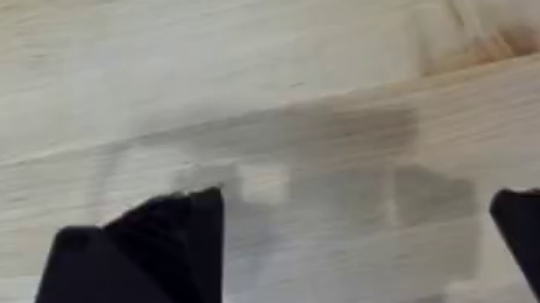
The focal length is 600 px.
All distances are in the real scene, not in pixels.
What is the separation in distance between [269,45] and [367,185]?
0.11m

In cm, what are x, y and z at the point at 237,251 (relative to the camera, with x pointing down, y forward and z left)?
(6.5, 38.8, 2.1)

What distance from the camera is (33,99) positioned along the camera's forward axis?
392 millimetres

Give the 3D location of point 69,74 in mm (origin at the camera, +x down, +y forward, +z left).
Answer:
(-51, 392, 134)

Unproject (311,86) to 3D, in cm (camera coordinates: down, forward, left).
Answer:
(-4.2, 39.0, -2.7)

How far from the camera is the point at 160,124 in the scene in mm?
391

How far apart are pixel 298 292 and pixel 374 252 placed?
0.06 metres

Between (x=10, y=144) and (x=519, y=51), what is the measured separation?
1.097 feet

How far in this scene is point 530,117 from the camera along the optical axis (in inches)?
15.29

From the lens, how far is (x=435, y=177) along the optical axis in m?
0.39

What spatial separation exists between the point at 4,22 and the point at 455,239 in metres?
0.33

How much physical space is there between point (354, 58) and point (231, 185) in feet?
0.37

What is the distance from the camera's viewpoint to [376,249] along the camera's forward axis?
0.39 m

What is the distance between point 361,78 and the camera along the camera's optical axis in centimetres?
39.0

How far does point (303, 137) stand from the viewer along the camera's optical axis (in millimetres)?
390

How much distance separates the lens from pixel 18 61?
1.287 feet

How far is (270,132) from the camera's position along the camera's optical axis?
1.279 ft

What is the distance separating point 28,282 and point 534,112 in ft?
1.13
